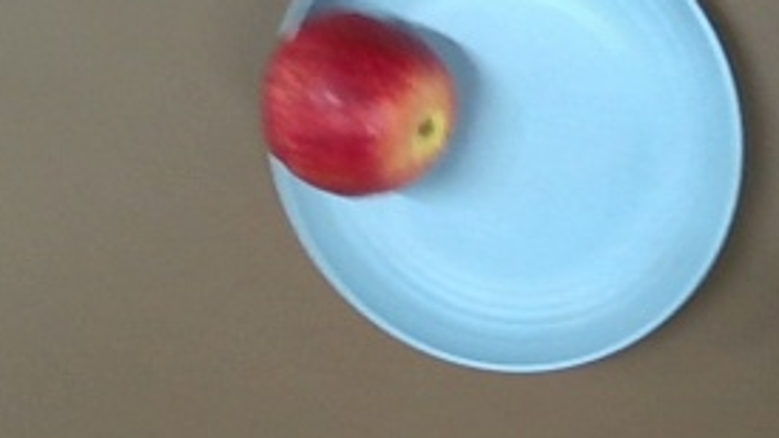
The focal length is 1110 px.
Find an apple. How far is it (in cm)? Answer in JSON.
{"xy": [356, 103], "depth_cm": 40.6}
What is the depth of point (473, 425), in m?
0.513
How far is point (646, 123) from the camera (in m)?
0.444
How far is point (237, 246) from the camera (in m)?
0.529
